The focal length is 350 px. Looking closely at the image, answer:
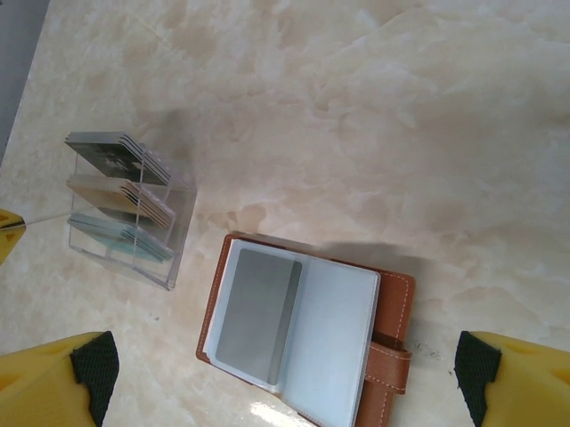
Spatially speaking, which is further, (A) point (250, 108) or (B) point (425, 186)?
(A) point (250, 108)

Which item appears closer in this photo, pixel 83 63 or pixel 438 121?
pixel 438 121

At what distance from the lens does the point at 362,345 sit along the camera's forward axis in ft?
0.673

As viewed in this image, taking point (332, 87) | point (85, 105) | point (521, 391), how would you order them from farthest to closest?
point (85, 105) → point (332, 87) → point (521, 391)

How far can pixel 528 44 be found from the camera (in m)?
0.210

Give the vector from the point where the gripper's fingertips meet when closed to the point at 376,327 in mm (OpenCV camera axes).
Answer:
(53, 30, 113)

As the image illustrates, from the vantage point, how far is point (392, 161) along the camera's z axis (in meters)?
0.239

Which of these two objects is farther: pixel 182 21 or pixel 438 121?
pixel 182 21

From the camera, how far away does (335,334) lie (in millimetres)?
216

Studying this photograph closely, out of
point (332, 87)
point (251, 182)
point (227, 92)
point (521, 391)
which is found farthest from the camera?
point (227, 92)

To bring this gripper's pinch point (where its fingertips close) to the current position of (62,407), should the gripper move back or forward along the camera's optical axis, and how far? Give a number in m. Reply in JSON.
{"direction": "back", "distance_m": 0.020}

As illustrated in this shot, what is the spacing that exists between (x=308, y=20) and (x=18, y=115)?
1.740 feet

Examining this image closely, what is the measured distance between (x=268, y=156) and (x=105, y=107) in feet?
0.891

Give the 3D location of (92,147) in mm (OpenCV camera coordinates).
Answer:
(-163, -59, 293)

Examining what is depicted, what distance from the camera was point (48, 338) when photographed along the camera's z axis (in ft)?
1.306

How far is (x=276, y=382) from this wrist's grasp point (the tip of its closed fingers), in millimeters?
160

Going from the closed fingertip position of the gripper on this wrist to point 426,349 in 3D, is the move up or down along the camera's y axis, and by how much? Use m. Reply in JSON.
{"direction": "down", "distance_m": 0.043}

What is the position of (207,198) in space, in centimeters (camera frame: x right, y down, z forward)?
(-7.0, -1.7, 31.7)

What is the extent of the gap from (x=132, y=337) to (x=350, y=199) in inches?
9.61

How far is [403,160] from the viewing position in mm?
235

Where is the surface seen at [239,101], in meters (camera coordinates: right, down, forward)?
(-0.042, -0.106, 0.322)

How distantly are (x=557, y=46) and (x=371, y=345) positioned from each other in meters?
0.205

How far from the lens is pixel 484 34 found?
225mm

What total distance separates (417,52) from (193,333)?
278 mm

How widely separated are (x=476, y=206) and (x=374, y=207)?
2.42 inches

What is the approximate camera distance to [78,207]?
422mm

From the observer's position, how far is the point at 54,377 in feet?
0.232
